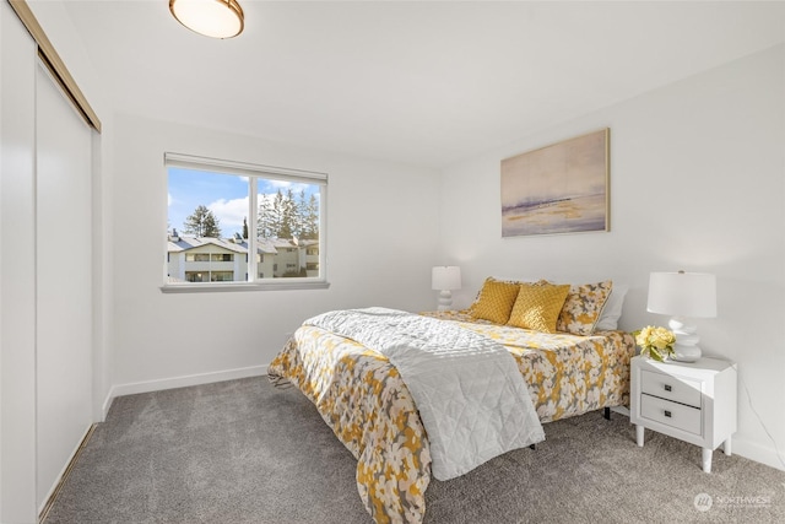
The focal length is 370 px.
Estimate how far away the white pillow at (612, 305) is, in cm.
277.0
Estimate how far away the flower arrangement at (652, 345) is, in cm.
226.6
